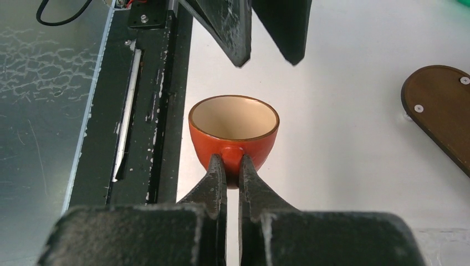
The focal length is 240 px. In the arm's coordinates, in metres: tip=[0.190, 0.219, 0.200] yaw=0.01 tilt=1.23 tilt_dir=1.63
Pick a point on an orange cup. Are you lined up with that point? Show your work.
Orange cup: pixel (234, 120)
Going straight down, the gripper lands at: (252, 190)
Error right in the image ≈ -0.004 m
Error up in the image ≈ 0.037 m
Image right, in the arm's axes = (cos(yaw), sin(yaw)) = (cos(0.01), sin(0.01)) = (1.000, 0.010)
Image up, in the arm's axes = (-sin(yaw), cos(yaw)) = (-0.010, 1.000)
Move = error right * image right + error up * image up = -0.004 * (1.000, 0.010) + 0.037 * (-0.010, 1.000) = (-0.004, 0.037) m
New position = tip + move = (0.190, 0.219) + (-0.004, 0.037) = (0.186, 0.256) m
Distance to move = sqrt((-0.004)^2 + 0.037^2) = 0.037 m
Lined up (within 0.02 m)? 0.037 >= 0.02, so no
